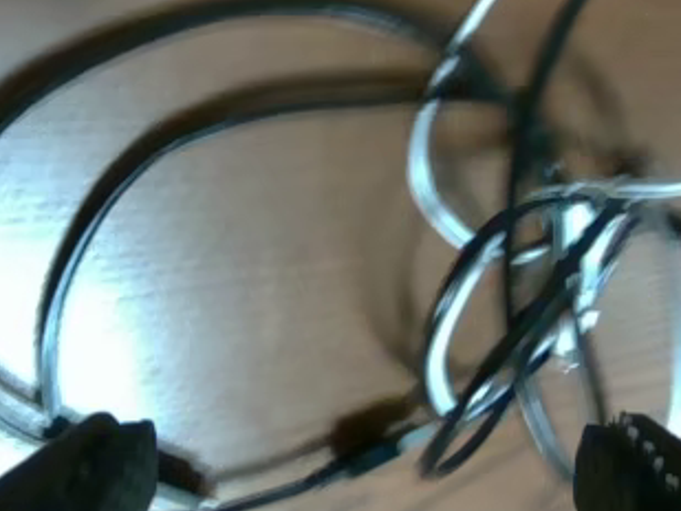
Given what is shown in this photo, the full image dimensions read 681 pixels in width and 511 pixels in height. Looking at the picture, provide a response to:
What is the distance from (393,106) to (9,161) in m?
0.093

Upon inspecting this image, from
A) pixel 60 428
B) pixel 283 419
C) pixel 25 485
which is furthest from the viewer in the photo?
pixel 283 419

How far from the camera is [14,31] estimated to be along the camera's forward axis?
0.140 m

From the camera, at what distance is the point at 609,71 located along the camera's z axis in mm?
218

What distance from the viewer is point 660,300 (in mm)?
295

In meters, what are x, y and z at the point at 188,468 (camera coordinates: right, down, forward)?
(-0.044, 0.062, 0.217)

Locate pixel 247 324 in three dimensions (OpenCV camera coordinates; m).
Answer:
(-0.025, 0.019, 0.202)

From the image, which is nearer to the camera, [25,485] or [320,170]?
[25,485]

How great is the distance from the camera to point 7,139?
149 millimetres

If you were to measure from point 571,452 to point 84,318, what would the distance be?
0.749ft

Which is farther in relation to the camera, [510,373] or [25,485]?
[510,373]

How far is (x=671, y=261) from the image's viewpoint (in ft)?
0.931

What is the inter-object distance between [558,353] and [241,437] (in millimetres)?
124

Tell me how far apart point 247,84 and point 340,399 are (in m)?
0.111

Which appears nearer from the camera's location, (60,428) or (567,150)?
(60,428)

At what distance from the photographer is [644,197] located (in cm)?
25.5

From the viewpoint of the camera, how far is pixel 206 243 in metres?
0.183

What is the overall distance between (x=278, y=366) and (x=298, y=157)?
6.6cm

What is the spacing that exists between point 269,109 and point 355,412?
113 mm

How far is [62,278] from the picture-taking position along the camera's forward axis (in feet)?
0.552

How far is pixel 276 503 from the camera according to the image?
0.244 metres

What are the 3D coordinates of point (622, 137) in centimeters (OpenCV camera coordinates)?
(9.5, -4.0, 23.6)

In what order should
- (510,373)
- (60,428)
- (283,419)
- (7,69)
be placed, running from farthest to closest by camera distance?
(510,373) > (283,419) > (60,428) > (7,69)
